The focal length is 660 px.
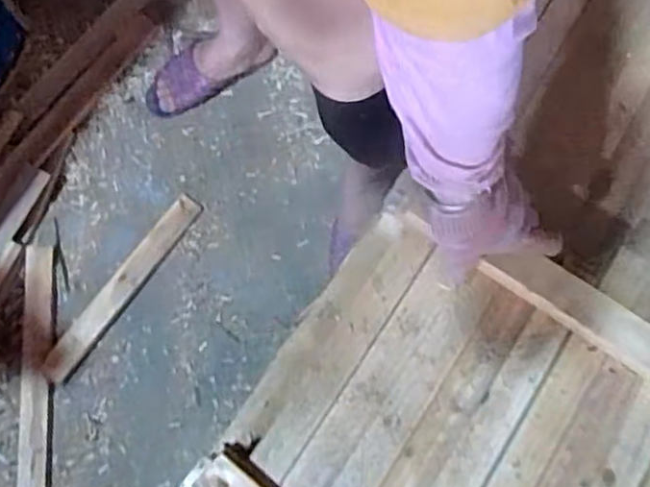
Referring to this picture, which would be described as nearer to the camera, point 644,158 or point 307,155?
point 644,158

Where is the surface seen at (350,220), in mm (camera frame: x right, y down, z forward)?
(39, -35, 1025)

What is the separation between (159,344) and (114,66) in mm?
474

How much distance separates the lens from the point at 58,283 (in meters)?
1.044

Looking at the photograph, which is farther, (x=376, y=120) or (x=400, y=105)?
(x=376, y=120)

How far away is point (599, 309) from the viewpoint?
668mm

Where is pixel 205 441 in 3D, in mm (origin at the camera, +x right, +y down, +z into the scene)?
(-179, 296, 992)

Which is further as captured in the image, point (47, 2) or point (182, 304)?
point (47, 2)

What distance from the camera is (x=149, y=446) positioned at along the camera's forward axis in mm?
996

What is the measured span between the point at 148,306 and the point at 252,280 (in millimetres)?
167

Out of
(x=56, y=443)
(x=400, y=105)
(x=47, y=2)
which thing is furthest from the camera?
(x=47, y=2)

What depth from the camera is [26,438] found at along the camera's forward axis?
3.259 feet

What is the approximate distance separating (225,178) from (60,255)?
0.948 ft

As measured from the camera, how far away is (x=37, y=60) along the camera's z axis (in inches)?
43.09

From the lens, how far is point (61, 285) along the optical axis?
104.4cm

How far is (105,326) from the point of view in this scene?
3.403 feet

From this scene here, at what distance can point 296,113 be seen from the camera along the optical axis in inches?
43.96

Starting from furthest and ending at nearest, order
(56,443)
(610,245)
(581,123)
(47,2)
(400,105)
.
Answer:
(47,2) > (56,443) > (581,123) > (610,245) > (400,105)

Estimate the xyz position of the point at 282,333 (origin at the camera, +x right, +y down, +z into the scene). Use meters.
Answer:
(-0.066, 0.140, 1.024)

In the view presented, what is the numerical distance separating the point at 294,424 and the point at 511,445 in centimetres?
21.9

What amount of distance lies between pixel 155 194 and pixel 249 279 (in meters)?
0.210

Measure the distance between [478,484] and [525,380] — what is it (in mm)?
116

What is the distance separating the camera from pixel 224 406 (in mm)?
1003
